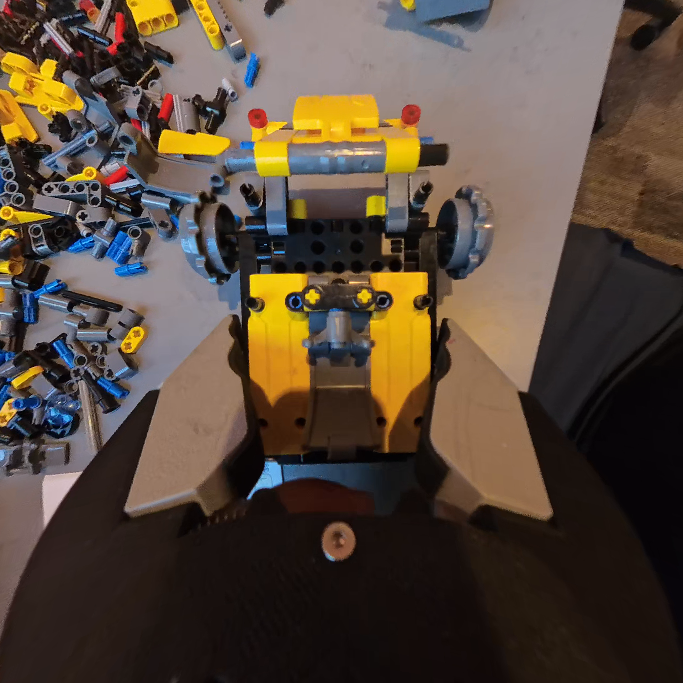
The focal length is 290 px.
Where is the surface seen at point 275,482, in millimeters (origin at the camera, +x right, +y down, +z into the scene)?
(-35, 75, 153)

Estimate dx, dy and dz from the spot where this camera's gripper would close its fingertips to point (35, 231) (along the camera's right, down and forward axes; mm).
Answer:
(-166, -45, 4)

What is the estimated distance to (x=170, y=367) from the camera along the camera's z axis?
6.19 inches

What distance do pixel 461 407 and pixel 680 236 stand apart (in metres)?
1.293

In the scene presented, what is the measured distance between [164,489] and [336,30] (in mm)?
245

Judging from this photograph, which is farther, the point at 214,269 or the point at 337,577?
the point at 214,269

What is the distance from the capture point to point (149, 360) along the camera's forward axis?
6.20 inches

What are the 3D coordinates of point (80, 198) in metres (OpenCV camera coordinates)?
(-0.144, -0.079, 0.158)

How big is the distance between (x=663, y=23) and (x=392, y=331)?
1454mm

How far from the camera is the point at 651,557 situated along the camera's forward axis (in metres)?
0.191

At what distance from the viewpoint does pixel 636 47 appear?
2.877 ft

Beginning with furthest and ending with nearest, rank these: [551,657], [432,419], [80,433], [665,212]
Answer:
[665,212]
[80,433]
[432,419]
[551,657]

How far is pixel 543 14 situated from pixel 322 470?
29.5 cm

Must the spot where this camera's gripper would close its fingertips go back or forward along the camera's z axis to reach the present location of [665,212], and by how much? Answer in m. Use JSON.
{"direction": "forward", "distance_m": 0.709}

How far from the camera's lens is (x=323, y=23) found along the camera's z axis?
6.72 inches

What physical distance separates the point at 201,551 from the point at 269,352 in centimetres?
7.4

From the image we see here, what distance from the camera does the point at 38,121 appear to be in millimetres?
166

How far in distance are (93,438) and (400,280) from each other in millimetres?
175

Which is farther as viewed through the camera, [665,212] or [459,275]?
[665,212]

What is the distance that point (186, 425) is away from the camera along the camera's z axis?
0.075 meters

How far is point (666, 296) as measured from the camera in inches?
10.20

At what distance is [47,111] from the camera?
0.158 m

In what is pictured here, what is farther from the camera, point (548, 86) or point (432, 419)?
point (548, 86)

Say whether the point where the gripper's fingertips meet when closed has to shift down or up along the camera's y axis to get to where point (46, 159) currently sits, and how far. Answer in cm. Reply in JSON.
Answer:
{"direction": "up", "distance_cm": 8.6}

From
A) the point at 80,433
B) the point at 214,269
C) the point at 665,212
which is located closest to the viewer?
the point at 214,269

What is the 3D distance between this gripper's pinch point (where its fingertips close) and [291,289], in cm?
4.3

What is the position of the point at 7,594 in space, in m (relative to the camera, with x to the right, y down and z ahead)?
(-0.173, 0.131, 0.149)
